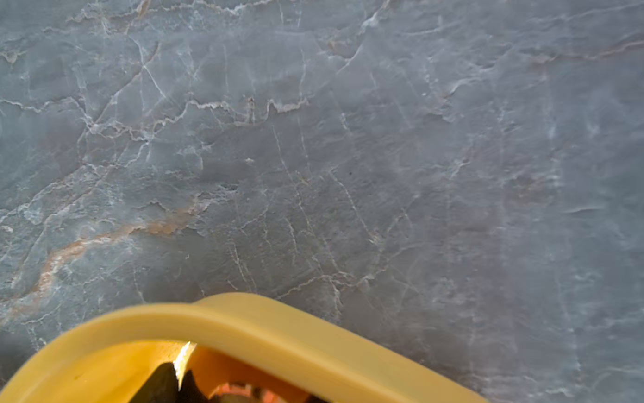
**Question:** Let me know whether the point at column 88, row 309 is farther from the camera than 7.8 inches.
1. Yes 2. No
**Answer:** 2.

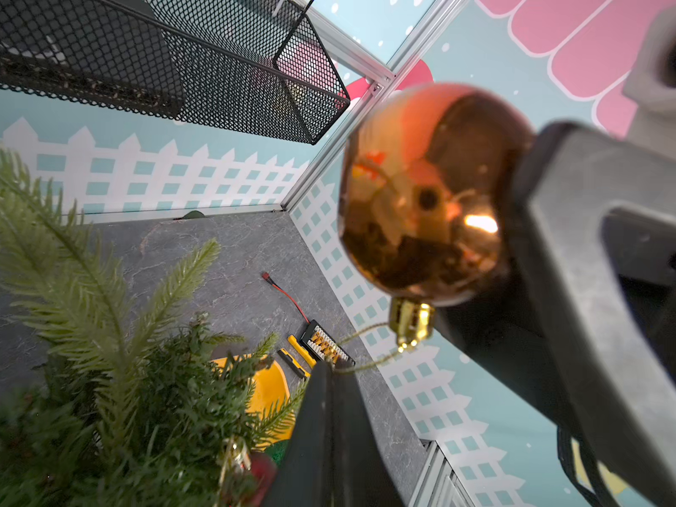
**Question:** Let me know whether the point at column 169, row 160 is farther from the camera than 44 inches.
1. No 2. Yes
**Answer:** 1.

